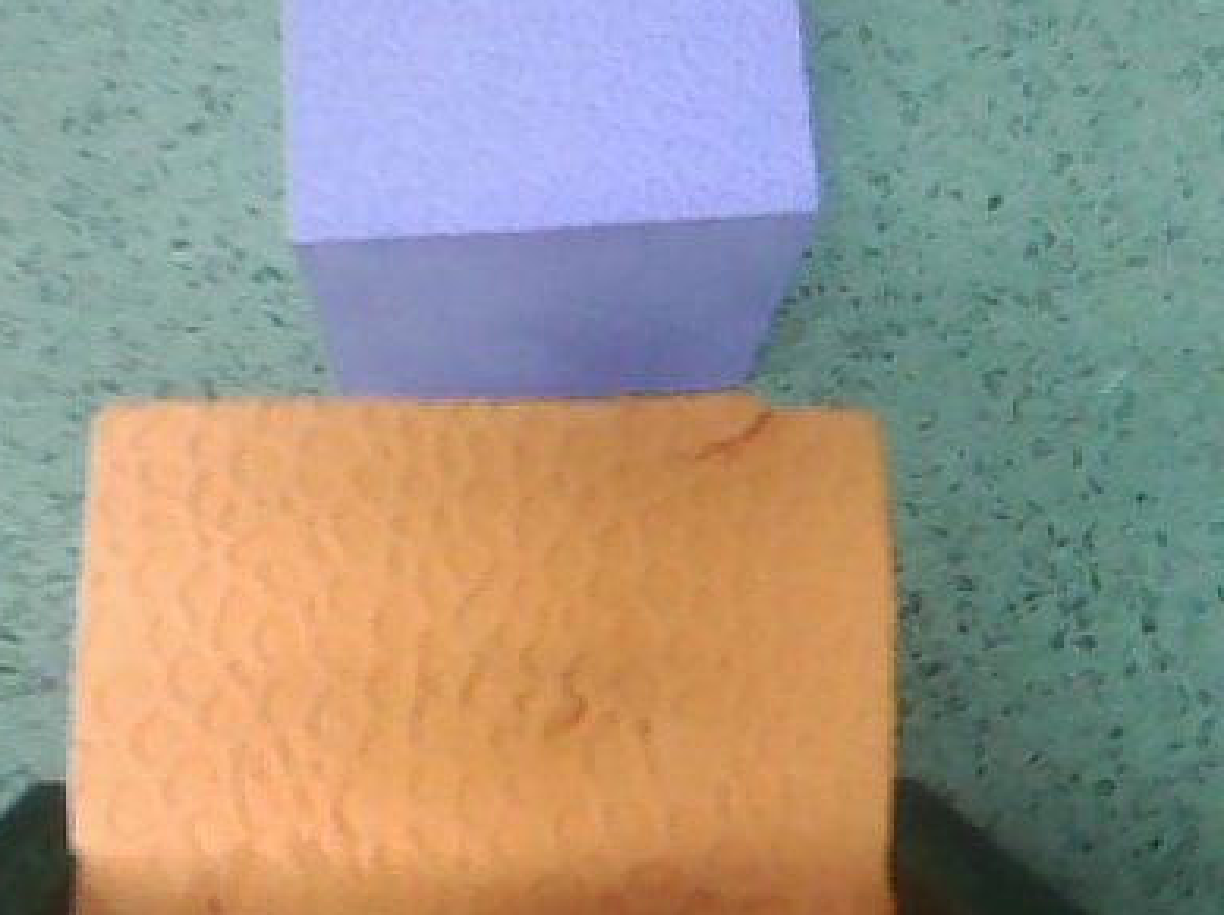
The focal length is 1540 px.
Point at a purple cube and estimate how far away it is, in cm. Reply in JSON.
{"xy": [555, 171], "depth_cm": 17.5}
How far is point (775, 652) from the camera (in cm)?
10.7
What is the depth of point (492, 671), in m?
0.106
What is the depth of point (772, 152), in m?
0.174
